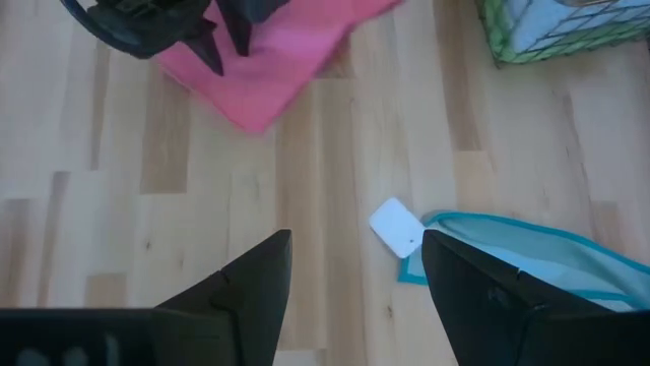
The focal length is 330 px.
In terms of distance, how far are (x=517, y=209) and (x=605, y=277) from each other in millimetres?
89

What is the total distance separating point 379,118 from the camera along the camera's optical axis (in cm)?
33.6

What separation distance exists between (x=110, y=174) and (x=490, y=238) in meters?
0.366

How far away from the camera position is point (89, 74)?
0.346m

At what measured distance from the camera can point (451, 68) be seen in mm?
348

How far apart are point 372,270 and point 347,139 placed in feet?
0.423

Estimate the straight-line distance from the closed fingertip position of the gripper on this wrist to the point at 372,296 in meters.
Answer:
0.210

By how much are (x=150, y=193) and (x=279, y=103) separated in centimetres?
15.4

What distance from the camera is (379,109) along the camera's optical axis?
1.110 ft

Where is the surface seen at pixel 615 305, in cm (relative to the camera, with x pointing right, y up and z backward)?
(24.2, -10.0, -27.3)

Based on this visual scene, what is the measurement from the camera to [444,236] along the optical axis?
0.098m

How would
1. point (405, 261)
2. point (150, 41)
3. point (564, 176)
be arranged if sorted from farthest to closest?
point (564, 176) → point (405, 261) → point (150, 41)

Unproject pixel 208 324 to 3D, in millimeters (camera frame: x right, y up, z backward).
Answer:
(-18, -21, -49)

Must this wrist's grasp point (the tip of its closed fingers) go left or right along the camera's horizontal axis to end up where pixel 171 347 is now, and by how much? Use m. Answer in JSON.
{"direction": "left", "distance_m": 0.029}

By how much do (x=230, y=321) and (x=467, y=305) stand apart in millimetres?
55

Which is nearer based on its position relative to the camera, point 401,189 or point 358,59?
point 401,189

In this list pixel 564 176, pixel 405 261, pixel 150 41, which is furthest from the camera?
pixel 564 176

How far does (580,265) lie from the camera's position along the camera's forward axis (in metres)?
0.290

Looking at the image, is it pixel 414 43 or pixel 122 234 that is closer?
pixel 122 234

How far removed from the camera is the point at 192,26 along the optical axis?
25.0cm

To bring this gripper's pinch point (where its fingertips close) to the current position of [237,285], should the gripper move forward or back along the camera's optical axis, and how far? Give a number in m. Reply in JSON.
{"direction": "back", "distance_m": 0.042}

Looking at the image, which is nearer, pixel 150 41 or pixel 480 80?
pixel 150 41

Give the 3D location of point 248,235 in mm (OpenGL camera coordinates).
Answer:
(-74, -47, -311)

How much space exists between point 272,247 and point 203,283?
0.078 feet

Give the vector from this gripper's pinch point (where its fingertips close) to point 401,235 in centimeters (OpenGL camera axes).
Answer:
(5.8, -2.7, -19.1)

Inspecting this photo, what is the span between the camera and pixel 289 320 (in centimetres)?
29.6

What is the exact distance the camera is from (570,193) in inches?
12.58
